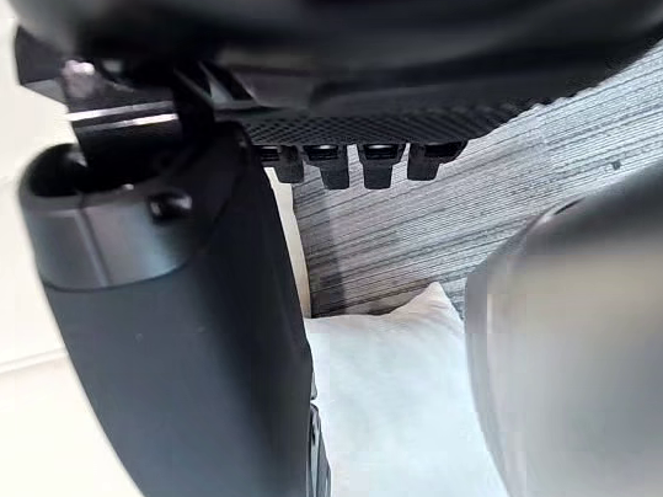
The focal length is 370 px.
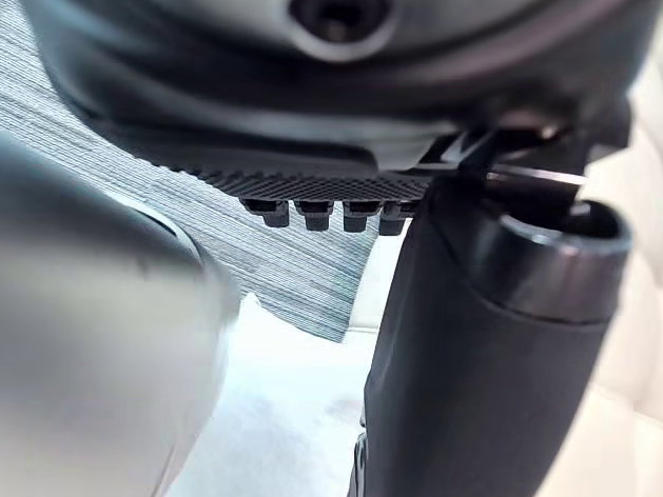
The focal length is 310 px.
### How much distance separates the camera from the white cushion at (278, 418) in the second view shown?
Depth: 26.9 centimeters.

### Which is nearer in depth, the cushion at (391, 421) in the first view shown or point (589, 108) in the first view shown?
The cushion at (391, 421) in the first view shown is closer.

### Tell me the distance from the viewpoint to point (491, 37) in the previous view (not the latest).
It's roughly 4.3 centimeters from the lens.

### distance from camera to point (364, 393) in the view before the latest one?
Around 31.3 centimeters.

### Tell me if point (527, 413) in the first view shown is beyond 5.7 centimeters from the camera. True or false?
true

